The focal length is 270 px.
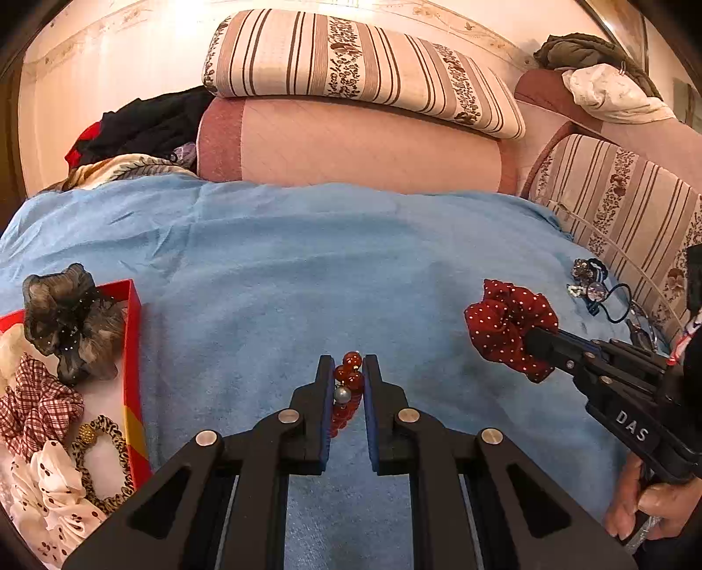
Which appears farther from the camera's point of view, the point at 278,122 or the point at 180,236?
the point at 278,122

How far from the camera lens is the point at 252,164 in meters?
0.45

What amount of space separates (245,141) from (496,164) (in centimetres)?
60.5

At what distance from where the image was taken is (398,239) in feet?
1.11

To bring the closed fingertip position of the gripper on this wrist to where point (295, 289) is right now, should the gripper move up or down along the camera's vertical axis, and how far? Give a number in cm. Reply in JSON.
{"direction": "up", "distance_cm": 3.8}

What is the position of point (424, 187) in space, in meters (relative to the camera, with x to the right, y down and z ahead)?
(0.169, -0.239, 0.557)

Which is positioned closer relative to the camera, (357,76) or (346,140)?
(357,76)

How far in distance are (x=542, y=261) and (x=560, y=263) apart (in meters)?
0.07

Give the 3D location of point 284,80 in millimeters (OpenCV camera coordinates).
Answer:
(-113, -375, 355)

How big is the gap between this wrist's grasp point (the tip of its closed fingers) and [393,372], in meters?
0.08

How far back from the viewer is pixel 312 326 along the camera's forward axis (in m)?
0.22

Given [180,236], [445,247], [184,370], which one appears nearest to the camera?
[184,370]

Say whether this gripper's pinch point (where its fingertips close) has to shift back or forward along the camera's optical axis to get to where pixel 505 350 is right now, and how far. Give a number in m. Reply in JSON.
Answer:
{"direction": "forward", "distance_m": 0.022}

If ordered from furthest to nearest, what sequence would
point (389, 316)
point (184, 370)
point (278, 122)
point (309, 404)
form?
1. point (278, 122)
2. point (389, 316)
3. point (184, 370)
4. point (309, 404)

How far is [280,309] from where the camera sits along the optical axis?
22.3 centimetres

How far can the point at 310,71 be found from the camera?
350 mm

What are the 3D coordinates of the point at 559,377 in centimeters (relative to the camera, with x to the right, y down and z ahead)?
(21.9, 8.8, 20.7)

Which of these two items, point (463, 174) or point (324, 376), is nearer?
point (324, 376)

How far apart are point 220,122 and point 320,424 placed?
56.1cm

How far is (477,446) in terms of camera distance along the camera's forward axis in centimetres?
6.2

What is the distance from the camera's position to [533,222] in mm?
505

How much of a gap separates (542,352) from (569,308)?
0.837ft

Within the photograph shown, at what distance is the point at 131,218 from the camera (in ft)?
0.96

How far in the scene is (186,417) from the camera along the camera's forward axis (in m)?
0.14

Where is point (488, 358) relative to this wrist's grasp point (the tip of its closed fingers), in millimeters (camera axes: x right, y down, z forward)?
(93, 9, 29)

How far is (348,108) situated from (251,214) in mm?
313

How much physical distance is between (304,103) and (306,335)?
460 millimetres
